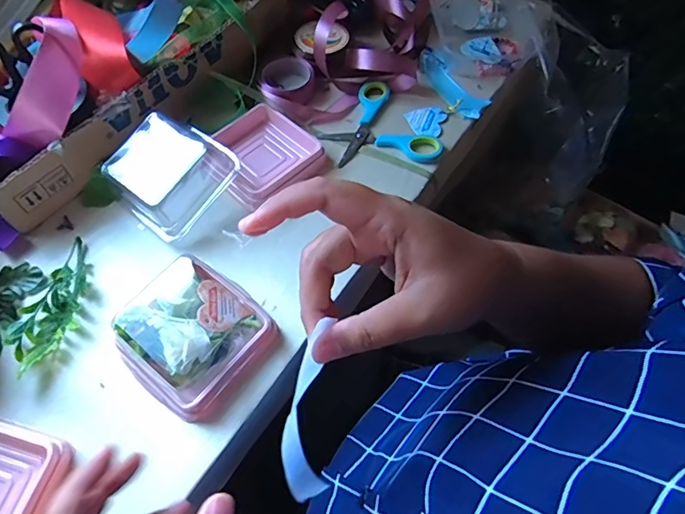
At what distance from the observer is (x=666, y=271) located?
35.4cm

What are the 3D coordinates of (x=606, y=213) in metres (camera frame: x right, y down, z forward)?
(0.413, -0.071, 0.767)

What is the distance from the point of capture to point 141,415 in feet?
1.127

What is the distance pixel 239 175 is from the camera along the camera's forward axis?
0.429m

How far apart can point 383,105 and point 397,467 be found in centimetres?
34.8

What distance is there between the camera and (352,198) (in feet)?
0.752

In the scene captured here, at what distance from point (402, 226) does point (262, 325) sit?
6.59 inches

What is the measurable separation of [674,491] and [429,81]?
1.393ft

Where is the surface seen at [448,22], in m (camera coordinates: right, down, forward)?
(0.124, -0.277, 0.550)

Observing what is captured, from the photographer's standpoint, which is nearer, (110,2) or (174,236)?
(174,236)

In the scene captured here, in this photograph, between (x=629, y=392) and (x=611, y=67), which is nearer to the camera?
(x=629, y=392)

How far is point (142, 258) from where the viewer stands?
1.337ft

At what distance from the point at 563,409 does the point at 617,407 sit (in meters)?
0.024

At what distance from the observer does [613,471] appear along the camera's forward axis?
21.2cm

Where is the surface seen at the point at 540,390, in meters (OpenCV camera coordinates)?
(0.107, 0.071, 0.270)

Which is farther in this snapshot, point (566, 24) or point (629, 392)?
point (566, 24)

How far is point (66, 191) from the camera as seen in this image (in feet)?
1.371

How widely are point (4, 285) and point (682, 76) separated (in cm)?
103.6

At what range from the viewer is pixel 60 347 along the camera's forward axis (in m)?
0.359

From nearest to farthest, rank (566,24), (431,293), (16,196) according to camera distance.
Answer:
(431,293) → (16,196) → (566,24)

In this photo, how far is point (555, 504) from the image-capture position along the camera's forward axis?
21.8cm

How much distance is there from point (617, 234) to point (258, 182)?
0.598 metres

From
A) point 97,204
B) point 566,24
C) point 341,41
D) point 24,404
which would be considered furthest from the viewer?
point 566,24
